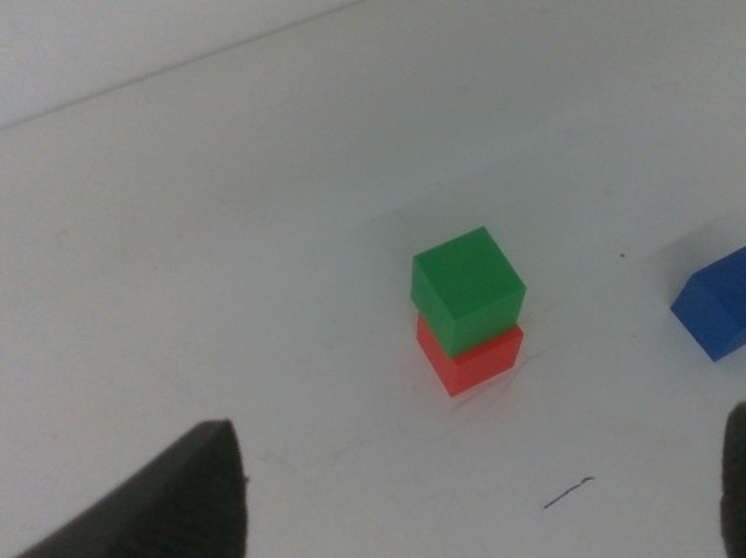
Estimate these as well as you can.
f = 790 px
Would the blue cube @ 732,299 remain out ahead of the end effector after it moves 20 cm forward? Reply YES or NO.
YES
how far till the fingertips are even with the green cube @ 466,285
31 cm
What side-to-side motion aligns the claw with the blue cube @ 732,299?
17 cm to the right
